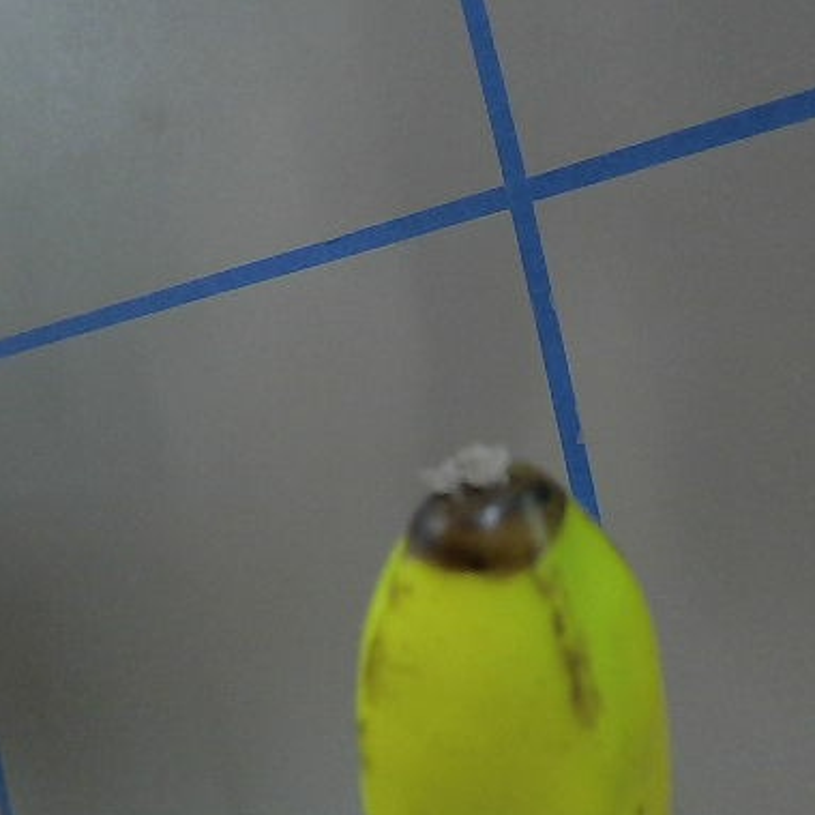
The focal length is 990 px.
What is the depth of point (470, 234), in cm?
41.9
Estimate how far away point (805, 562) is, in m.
0.364
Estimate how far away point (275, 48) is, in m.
0.458
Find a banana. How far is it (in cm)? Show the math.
Position in the image: (513, 715)
Endpoints: (361, 652), (657, 652)
Size in pixels = 657 - 361 = 296 px
Actual size ~ 3.4 cm
Distance = focal length * actual size / size in pixels = 990 * 3.4 / 296 = 11.4 cm
